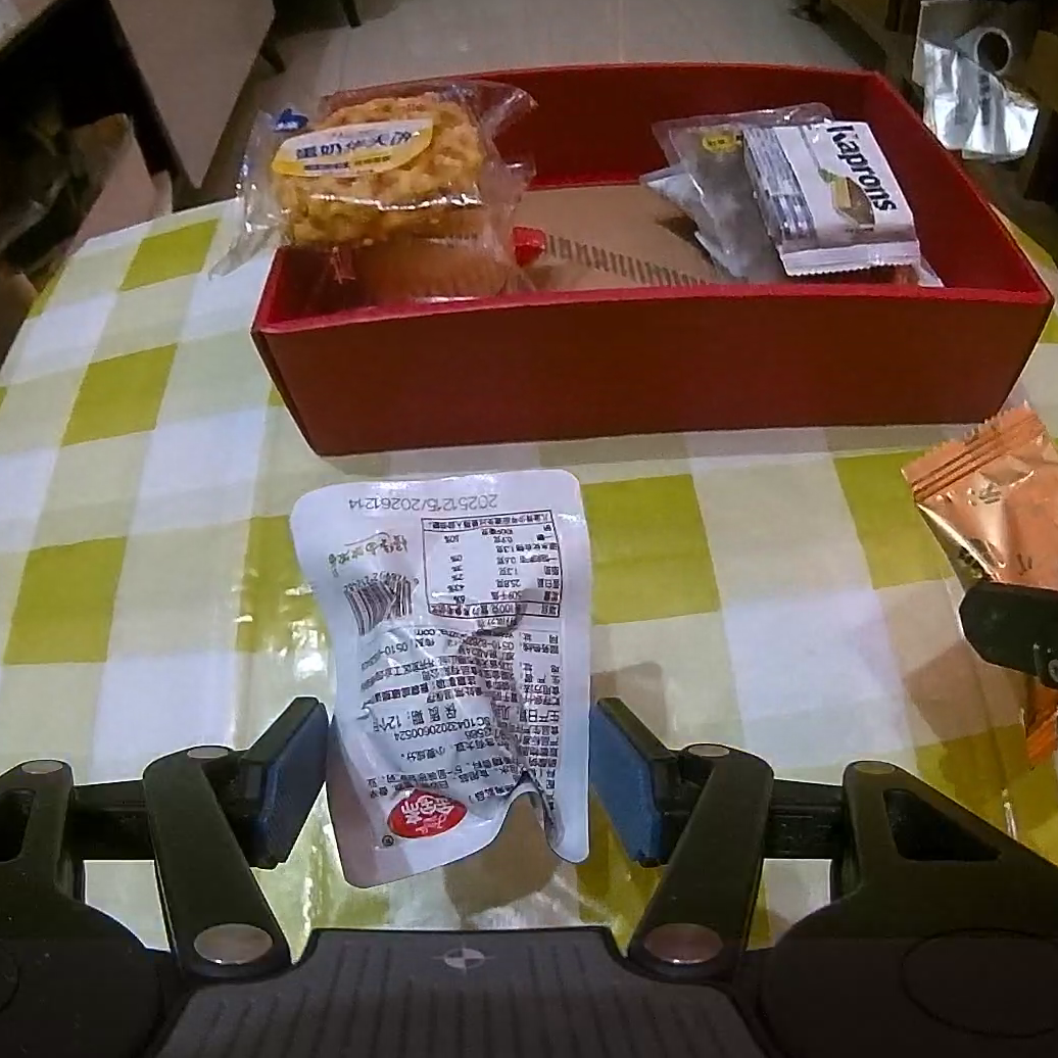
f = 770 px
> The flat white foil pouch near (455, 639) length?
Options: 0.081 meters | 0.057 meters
0.081 meters
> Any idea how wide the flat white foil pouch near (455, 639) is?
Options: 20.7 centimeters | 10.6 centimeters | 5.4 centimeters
5.4 centimeters
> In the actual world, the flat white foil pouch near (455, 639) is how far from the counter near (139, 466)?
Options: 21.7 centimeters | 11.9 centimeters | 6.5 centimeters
21.7 centimeters
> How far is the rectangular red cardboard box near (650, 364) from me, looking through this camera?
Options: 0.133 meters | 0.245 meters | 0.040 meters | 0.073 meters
0.245 meters
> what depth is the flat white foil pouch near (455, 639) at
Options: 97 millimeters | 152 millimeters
152 millimeters
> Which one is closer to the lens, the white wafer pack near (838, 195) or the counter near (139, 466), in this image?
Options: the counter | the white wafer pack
the white wafer pack
